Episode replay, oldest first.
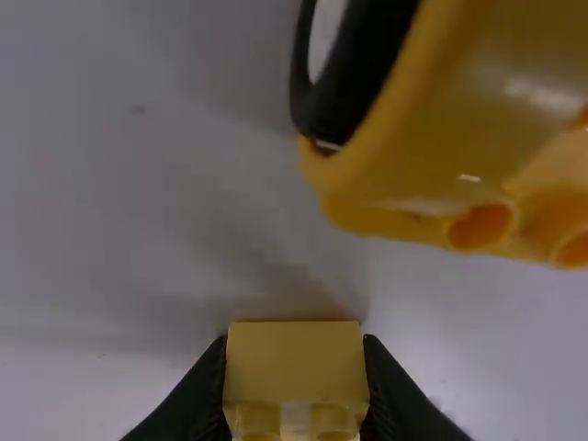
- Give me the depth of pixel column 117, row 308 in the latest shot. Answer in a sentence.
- Pixel column 117, row 308 in the latest shot sits about 81 mm away.
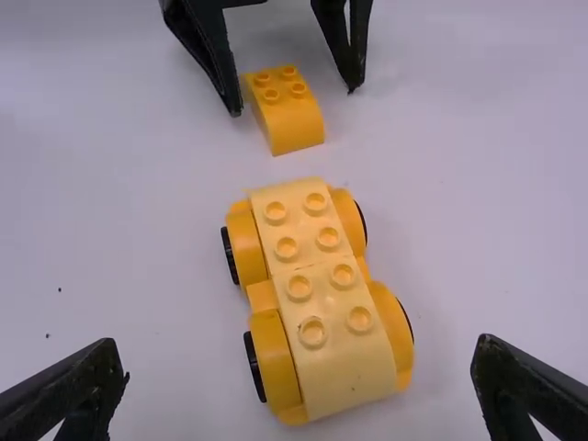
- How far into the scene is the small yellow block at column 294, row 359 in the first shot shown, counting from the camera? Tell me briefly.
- Depth: 80 mm.
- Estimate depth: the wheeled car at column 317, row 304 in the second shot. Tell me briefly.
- Roughly 123 mm from the viewpoint.
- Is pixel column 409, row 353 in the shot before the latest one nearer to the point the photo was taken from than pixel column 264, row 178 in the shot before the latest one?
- no
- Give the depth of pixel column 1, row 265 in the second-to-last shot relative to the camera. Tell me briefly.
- Looks like 69 mm.
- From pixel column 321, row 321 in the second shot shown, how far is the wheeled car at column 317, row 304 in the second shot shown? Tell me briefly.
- Around 8 mm.
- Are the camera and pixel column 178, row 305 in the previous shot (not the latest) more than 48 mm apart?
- yes
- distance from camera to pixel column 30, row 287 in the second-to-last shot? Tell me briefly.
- Roughly 74 mm from the viewpoint.
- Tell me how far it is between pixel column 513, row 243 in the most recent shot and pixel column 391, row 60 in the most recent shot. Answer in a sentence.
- It's about 152 mm.
